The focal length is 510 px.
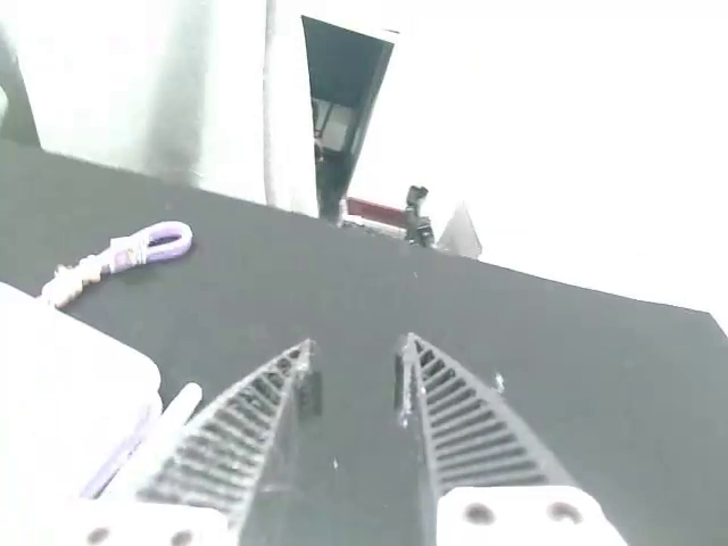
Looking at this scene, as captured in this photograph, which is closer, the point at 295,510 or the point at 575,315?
the point at 295,510

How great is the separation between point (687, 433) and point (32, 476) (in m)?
0.483

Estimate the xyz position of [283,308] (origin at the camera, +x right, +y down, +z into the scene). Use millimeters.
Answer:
(-74, 29, 418)

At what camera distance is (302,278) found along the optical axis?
1.487 feet

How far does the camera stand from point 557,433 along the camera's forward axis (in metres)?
0.404

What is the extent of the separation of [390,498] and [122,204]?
1.090ft

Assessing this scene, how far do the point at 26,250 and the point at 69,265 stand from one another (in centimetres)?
3.3

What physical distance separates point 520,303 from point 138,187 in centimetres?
38.8

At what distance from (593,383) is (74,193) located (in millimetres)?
484

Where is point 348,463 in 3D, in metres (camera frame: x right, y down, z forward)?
(-0.017, 0.124, 0.334)

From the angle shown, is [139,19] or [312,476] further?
[139,19]

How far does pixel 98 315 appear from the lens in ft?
1.163

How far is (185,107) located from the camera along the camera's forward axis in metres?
0.628

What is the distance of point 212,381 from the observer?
0.345 meters

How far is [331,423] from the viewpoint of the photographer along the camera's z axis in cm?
35.2

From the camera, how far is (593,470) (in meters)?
0.386

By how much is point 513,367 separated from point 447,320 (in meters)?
0.071

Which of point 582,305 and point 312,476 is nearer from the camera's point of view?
point 312,476

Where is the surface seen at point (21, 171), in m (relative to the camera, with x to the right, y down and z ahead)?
(-0.305, -0.088, 0.442)

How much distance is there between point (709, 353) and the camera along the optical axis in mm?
560

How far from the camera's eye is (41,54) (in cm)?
55.6
